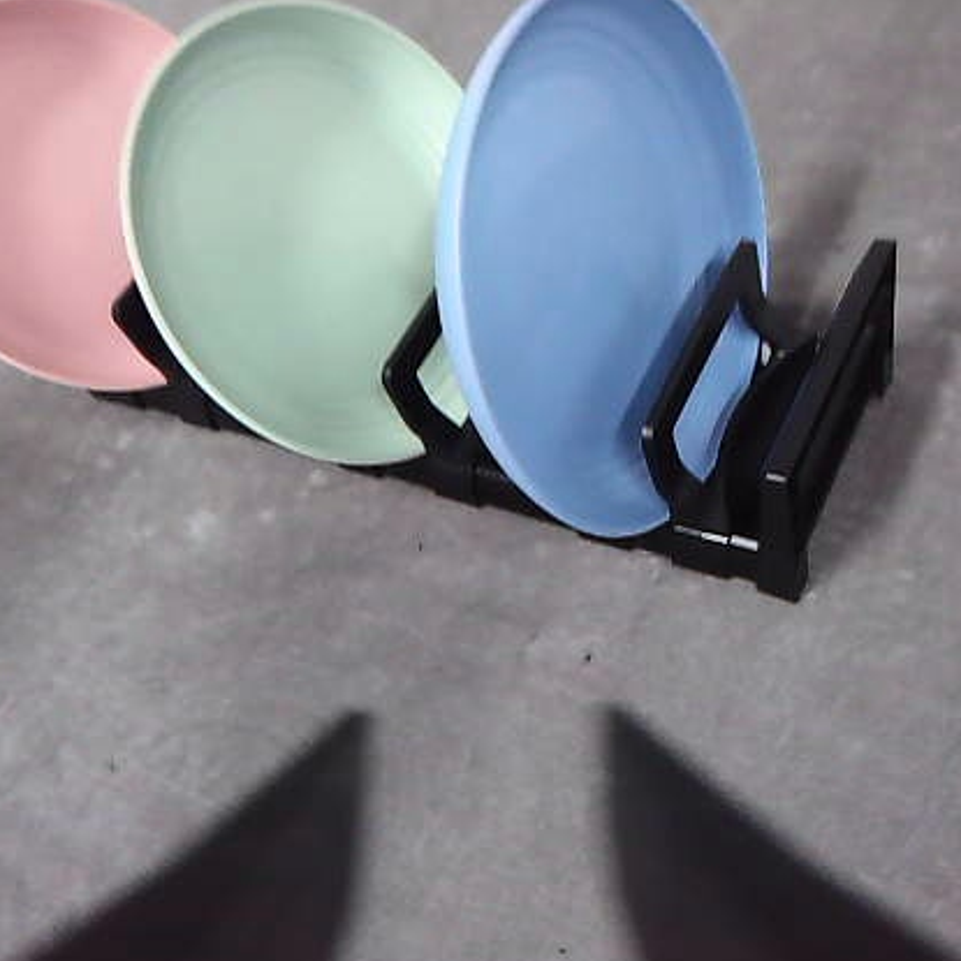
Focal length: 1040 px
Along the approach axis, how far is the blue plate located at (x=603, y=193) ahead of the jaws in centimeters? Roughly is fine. 30
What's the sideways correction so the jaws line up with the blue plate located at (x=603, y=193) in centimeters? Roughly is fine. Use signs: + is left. -5
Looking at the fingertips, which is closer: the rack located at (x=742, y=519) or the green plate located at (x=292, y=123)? rack
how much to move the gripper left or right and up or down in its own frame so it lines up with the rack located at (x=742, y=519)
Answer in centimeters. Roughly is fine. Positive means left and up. [-10, -8]
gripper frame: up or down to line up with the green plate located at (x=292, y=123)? up
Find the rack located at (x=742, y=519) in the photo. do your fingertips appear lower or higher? lower
